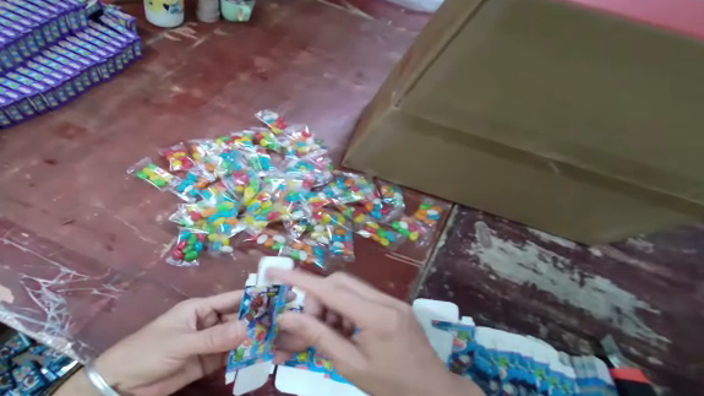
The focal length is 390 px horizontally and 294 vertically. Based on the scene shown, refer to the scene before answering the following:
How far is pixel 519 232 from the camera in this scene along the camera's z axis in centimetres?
61.3

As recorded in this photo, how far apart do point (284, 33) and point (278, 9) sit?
9.9cm

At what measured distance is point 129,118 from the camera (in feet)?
1.56

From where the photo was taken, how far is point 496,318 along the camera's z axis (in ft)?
1.68

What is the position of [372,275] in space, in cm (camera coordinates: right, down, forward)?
(2.0, 12.4, 48.3)

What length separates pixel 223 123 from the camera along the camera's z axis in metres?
0.53

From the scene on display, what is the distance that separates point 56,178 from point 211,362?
1.091 ft

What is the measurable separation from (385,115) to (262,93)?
0.25 meters

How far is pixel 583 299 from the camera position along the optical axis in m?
0.58

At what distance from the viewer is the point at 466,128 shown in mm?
448

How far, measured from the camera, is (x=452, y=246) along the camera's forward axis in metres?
0.55

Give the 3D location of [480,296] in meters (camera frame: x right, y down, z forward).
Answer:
(0.146, 0.159, 0.522)

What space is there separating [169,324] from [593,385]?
0.44 m

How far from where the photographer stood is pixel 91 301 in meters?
0.33

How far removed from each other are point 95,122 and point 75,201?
161 millimetres

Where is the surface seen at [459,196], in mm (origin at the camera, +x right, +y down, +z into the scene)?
(137, -3, 590)

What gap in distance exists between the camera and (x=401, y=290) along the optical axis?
18.97 inches

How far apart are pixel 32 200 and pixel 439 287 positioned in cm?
50.3
